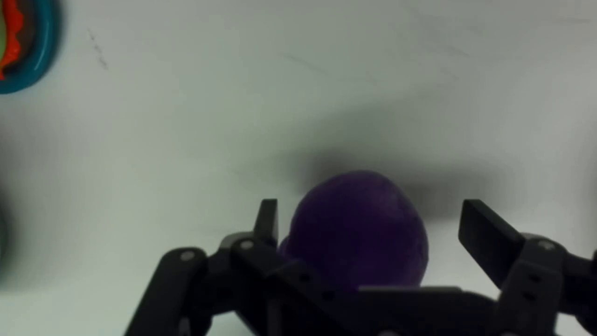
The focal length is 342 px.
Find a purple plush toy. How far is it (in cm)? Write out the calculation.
Pixel: (359, 229)
Edges: (301, 201), (427, 263)
Size in the image = sqrt((427 - 301)^2 + (263 - 201)^2) = 140 px
True size: about 6.1 cm
Distance = focal length * true size / size in the image = 342 * 6.1 / 140 = 14.9 cm
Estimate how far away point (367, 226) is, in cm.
14.0
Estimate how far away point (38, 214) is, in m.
0.235
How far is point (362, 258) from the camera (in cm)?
13.8
